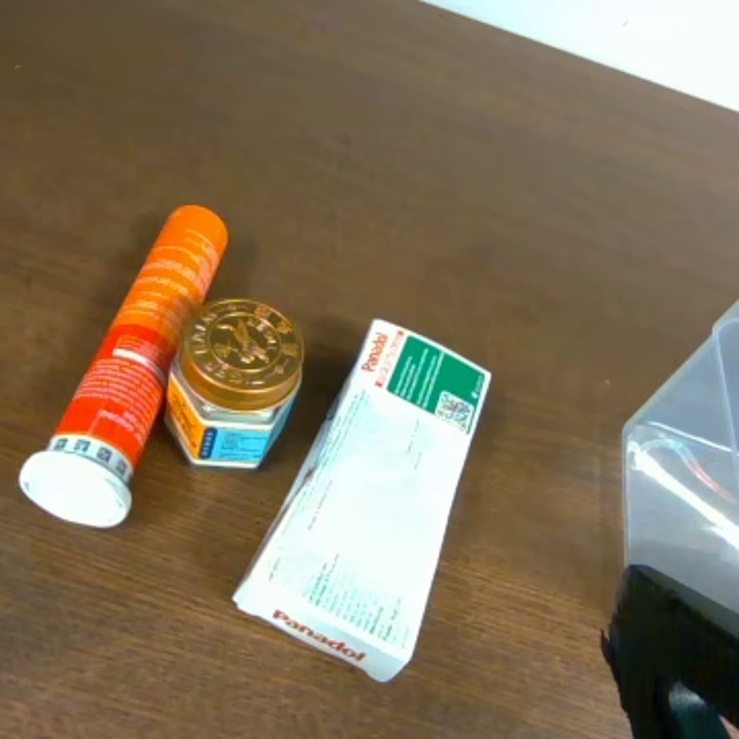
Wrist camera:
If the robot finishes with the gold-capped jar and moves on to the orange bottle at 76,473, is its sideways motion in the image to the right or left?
left
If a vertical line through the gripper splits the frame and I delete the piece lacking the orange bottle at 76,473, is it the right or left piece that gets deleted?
right
